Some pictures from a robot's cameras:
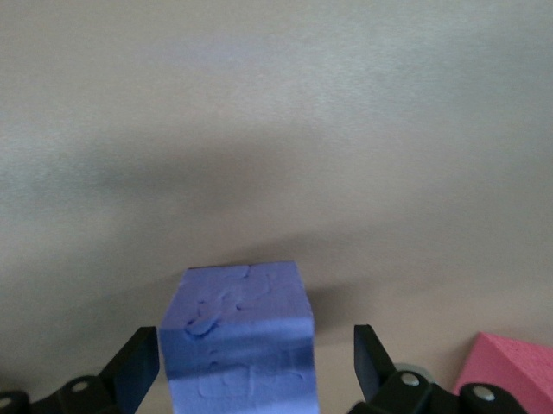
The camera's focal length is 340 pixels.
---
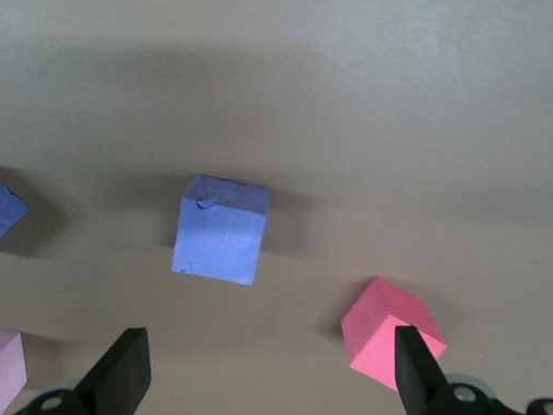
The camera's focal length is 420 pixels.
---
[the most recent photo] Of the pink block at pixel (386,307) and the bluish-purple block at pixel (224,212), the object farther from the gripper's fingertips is the pink block.
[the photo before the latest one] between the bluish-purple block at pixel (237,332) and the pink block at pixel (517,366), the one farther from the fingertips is the pink block.
